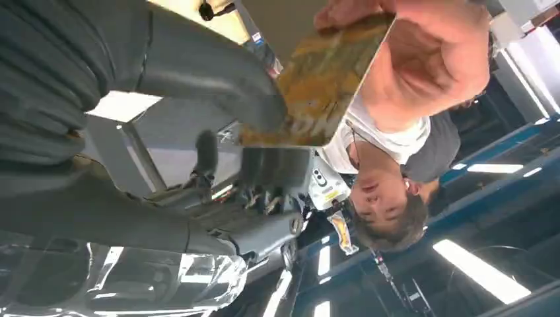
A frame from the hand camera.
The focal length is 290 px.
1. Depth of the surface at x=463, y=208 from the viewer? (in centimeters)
396.5 centimeters.
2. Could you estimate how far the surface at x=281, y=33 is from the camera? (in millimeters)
315 millimeters.
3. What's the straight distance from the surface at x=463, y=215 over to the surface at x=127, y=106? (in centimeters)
457.9 centimeters.
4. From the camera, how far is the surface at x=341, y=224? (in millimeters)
2028 millimeters.
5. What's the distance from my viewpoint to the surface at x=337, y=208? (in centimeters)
209.3 centimeters.
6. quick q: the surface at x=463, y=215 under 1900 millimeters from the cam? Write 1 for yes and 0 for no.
0
